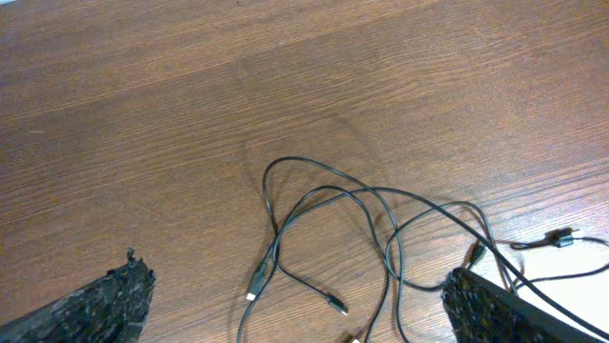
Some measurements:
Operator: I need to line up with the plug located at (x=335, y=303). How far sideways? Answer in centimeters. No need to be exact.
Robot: right 3cm
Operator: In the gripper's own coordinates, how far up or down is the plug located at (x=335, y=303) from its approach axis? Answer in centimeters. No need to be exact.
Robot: down 19cm
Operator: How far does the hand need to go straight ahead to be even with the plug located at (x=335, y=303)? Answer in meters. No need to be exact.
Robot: around 0.16m
